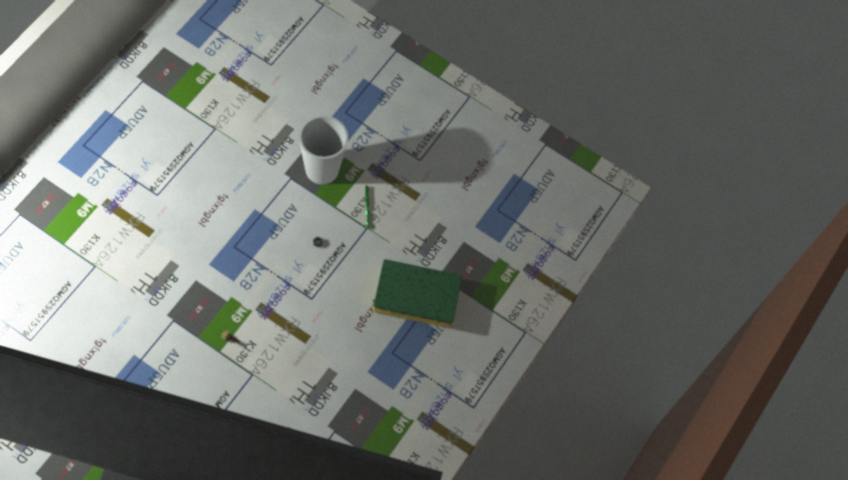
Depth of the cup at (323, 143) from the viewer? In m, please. about 1.95 metres
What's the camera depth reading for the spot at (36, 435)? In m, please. about 1.55 metres
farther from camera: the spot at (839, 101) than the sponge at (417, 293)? yes
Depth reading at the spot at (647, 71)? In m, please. about 3.06 metres
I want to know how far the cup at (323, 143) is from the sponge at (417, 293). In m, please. about 0.26 metres
